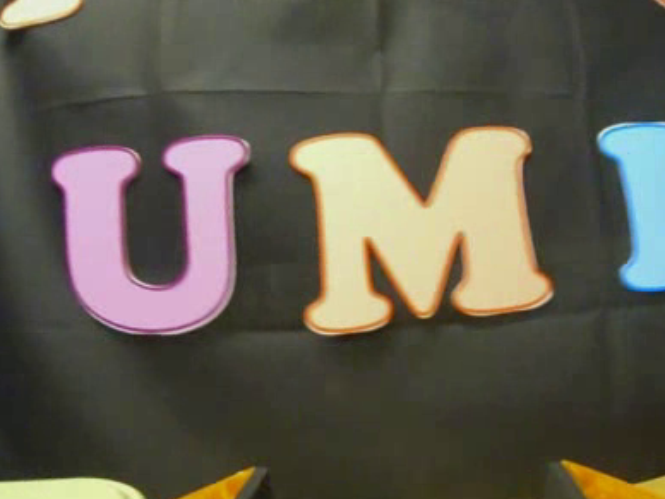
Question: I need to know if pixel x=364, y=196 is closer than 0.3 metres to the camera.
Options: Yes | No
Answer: No

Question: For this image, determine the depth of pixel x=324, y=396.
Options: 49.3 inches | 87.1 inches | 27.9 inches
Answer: 27.9 inches

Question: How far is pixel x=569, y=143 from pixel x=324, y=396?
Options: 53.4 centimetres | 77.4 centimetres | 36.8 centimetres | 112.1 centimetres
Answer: 53.4 centimetres

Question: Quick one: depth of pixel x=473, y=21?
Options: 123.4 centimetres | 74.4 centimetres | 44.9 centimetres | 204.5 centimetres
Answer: 74.4 centimetres

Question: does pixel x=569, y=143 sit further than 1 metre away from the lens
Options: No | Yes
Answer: No

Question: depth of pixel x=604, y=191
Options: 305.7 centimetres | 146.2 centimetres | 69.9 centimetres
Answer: 69.9 centimetres

